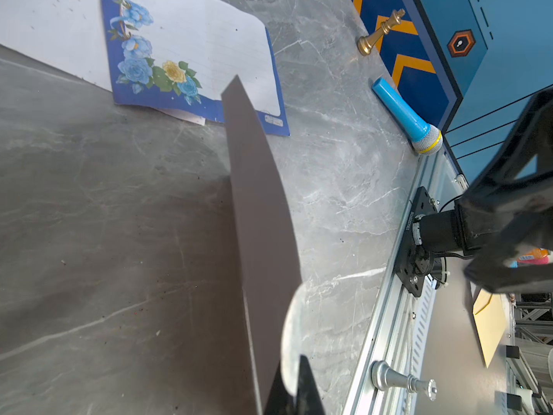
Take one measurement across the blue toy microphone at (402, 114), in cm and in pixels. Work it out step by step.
Real size ≈ 17.2 cm
Opposite edges: (373, 85), (438, 150)
Size in the image = √((438 − 373)² + (150 − 85)²) = 92 px
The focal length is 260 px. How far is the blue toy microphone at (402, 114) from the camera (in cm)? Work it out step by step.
Distance = focal length × real size ÷ size in the image = 260 × 17.2 ÷ 92 = 48.6 cm
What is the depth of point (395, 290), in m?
0.38
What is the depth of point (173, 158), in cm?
20.6
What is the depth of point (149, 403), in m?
0.17
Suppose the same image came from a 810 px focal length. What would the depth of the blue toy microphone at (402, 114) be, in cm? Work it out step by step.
Distance = focal length × real size ÷ size in the image = 810 × 17.2 ÷ 92 = 151.4 cm
